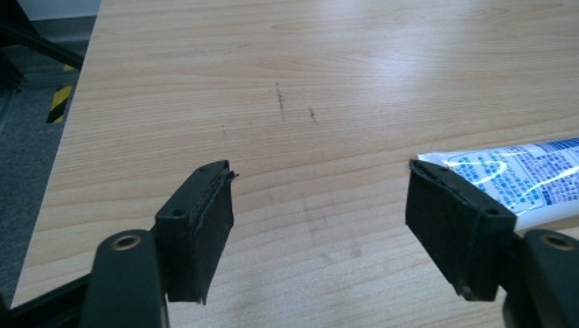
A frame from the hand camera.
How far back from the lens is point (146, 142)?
0.197 m
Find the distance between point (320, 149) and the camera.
0.198 m
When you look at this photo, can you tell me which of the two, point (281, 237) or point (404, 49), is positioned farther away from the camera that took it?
Point (404, 49)
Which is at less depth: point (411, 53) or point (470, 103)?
Point (470, 103)
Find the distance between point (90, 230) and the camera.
0.161 m
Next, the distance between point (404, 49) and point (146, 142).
0.229 m
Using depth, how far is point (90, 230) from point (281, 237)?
0.105 m
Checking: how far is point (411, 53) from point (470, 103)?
0.069 m
